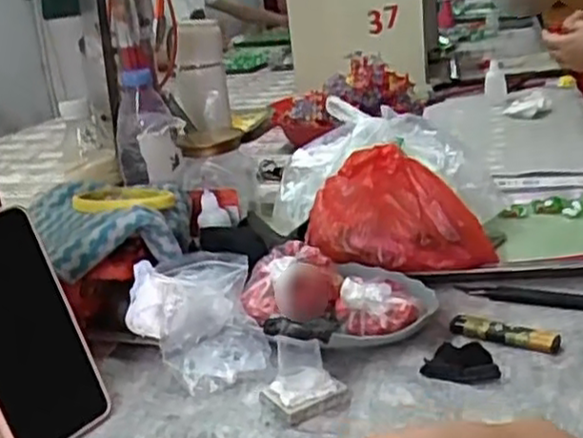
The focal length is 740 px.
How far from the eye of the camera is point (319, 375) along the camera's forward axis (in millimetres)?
522

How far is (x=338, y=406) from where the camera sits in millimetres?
497

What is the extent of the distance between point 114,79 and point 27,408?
49.8 cm

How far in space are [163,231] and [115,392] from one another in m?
0.15

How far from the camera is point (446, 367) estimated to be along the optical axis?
0.52m

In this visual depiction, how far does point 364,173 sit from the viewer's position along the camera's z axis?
2.176 ft

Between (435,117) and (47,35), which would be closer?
(435,117)

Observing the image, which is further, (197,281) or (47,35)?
(47,35)

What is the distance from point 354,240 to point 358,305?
8.3cm

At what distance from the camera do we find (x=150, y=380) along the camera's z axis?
55.2 centimetres

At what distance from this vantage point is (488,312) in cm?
60.7

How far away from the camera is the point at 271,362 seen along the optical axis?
0.55 meters

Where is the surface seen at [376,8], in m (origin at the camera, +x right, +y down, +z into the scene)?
(0.161, -0.399, 1.420)

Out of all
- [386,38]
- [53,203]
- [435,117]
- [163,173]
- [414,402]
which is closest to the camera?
[414,402]

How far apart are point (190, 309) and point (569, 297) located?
1.000ft

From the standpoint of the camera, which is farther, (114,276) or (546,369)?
(114,276)

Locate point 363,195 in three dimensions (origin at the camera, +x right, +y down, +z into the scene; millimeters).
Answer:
(63, -21, 651)

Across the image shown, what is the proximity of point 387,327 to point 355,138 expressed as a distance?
254mm

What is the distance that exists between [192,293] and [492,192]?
0.35 meters

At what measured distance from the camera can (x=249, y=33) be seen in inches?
107.32

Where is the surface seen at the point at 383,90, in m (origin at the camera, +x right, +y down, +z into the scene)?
(0.138, -0.194, 1.125)

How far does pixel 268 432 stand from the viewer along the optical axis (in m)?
0.48

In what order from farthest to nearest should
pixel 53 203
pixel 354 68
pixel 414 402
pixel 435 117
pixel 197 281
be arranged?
pixel 435 117, pixel 354 68, pixel 53 203, pixel 197 281, pixel 414 402
